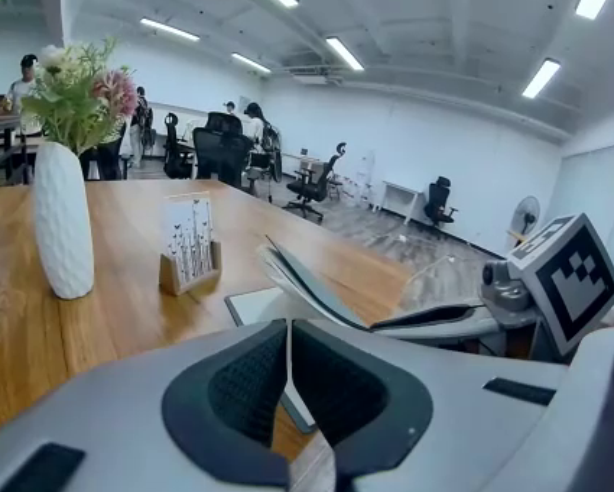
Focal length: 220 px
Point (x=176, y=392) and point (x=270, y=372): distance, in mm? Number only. 47
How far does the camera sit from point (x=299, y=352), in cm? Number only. 10.0
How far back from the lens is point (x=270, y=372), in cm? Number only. 9.2
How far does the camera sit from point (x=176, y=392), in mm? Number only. 52
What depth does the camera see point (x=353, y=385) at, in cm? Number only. 7.4
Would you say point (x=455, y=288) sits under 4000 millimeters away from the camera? Yes
